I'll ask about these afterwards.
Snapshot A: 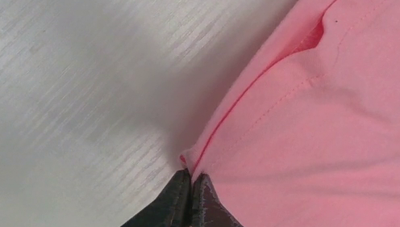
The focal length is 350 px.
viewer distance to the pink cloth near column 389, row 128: 19cm
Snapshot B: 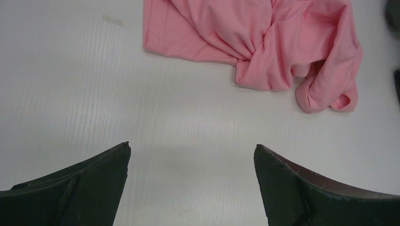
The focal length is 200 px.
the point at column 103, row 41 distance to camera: 25cm
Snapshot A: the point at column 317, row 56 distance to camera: 17cm
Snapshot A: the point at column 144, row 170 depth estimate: 18cm
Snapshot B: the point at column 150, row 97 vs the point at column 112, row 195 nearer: the point at column 112, row 195
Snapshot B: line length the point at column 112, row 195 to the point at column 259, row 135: 23cm
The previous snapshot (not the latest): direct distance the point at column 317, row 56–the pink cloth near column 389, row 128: 7cm
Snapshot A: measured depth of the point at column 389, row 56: 18cm
